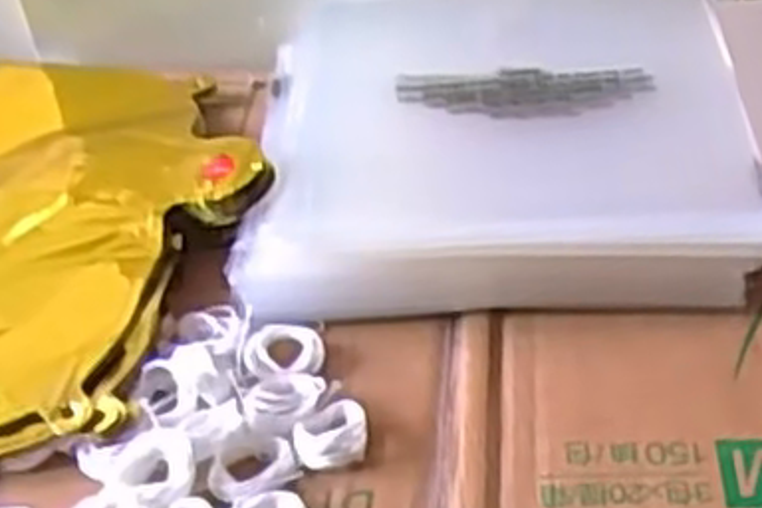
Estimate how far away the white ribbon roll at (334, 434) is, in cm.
46.5
